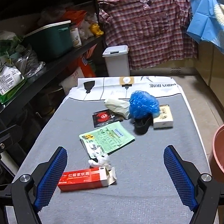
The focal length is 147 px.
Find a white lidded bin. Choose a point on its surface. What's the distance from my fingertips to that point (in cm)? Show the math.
Where the fingertips would meet: at (116, 151), depth ≈ 12.9 cm
White lidded bin: at (117, 61), depth ≈ 108.0 cm
Ahead = object depth − fingertip depth = 108.0 − 12.9 = 95.1 cm
Right of the fingertips ≈ 1.5 cm
Down from the fingertips ≈ -41.7 cm
Distance = √(ahead² + right² + down²) = √(95.1² + 1.5² + (-41.7)²) = 103.9 cm
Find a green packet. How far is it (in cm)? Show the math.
Location: (106, 138)
Opposite edges: (84, 148), (128, 132)
Size in pixels = √((128 − 84)² + (148 − 132)²) = 47 px
True size ≈ 12.1 cm
Distance = focal length × true size ÷ size in pixels = 147 × 12.1 ÷ 47 = 37.8 cm
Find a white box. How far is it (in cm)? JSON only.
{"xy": [163, 119], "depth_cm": 37.0}
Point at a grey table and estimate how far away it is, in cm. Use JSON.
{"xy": [139, 217], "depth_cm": 20.5}
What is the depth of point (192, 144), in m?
0.306
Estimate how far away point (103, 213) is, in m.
0.221
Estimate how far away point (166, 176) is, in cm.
26.3
